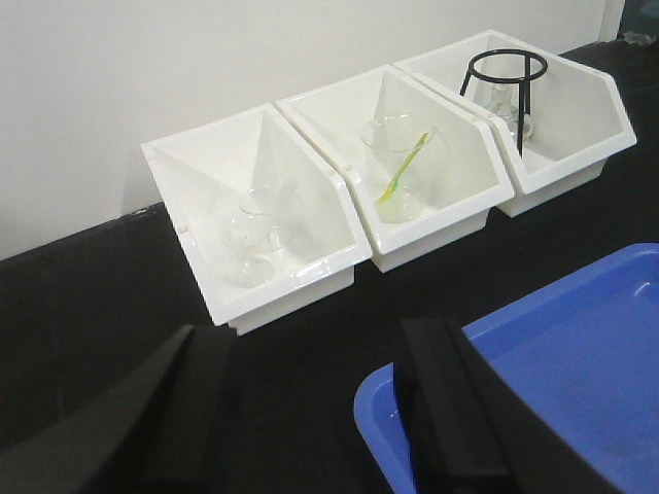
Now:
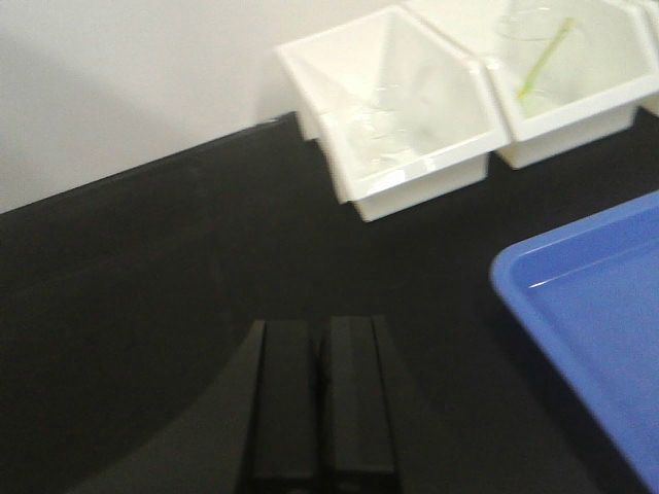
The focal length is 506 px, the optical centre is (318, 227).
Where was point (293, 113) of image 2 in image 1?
[164, 205]
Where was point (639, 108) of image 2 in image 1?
[495, 208]
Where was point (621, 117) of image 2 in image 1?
[479, 220]
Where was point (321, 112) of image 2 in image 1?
[182, 229]
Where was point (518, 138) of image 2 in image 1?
[380, 252]
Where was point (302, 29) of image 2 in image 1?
[170, 121]
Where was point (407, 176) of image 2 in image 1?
[275, 294]
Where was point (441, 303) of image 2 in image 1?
[309, 436]
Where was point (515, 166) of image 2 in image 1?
[382, 270]
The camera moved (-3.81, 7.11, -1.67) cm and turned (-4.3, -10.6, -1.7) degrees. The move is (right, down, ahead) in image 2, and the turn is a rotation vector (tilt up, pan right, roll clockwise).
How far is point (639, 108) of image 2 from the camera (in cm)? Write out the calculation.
In image 1: (495, 208)
Lens distortion: small
With the camera's turn undone = (495, 208) rotated by (4.3, 10.6, 1.7) degrees = (611, 174)
Shift in y = 174 - 108 = 66 px
Pixels from centre = 174 - 227 = -53 px
Depth = (focal length · move down - pixels from centre · move ahead) / shift = (506 · 7.11 - (-53) · (-1.67)) / 66 = (3597.66 - 88.51) / 66 = 3509.15 / 66 = 53.2 cm
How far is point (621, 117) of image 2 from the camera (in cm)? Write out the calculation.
In image 1: (479, 220)
Lens distortion: small
With the camera's turn undone = (479, 220) rotated by (4.3, 10.6, 1.7) degrees = (591, 186)
Shift in y = 186 - 117 = 69 px
Pixels from centre = 186 - 227 = -41 px
Depth = (focal length · move down - pixels from centre · move ahead) / shift = (506 · 7.11 - (-41) · (-1.67)) / 69 = (3597.66 - 68.47) / 69 = 3529.19 / 69 = 51.1 cm
